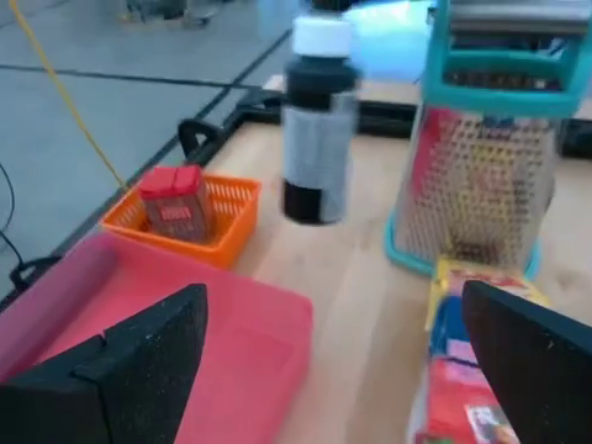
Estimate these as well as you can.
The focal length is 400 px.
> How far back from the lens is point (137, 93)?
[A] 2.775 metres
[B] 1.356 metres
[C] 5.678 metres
[A] 2.775 metres
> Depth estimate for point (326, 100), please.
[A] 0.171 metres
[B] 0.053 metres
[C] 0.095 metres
[A] 0.171 metres
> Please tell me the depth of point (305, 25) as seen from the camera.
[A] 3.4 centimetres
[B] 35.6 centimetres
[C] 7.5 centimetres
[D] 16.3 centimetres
[D] 16.3 centimetres
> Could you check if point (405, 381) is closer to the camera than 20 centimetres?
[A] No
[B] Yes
[A] No
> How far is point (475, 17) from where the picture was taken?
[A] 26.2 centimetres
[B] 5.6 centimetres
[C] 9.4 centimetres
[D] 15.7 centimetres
[A] 26.2 centimetres
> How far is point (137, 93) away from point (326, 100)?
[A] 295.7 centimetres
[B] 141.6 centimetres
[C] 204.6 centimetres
[A] 295.7 centimetres
